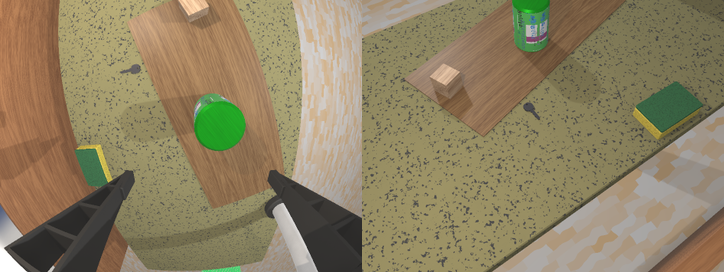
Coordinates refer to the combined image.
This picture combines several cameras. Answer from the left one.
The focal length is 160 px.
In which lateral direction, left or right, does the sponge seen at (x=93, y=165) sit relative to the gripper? left
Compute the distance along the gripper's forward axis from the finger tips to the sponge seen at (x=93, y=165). 20.6 cm
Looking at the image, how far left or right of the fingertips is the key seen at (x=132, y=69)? 12.6 cm to the left
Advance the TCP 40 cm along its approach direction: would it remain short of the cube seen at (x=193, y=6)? no
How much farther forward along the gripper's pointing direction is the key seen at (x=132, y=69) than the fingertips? 22.2 cm
